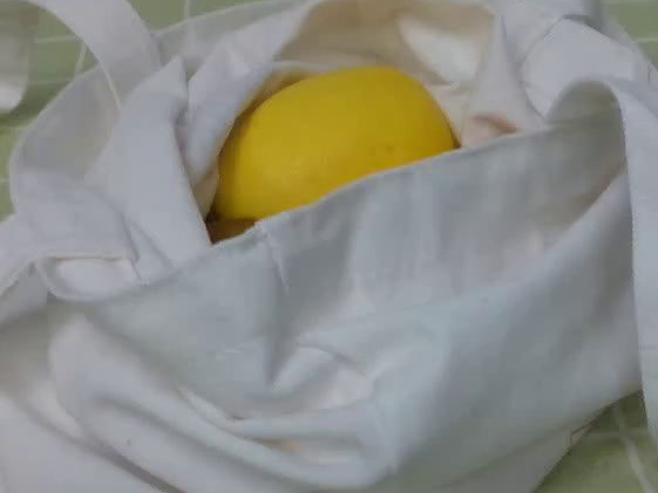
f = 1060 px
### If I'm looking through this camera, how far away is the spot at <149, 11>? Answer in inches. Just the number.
21.0

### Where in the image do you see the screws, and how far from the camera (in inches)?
No screws visible.

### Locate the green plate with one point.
Not in the image.

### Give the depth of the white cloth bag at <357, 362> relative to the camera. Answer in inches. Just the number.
9.4

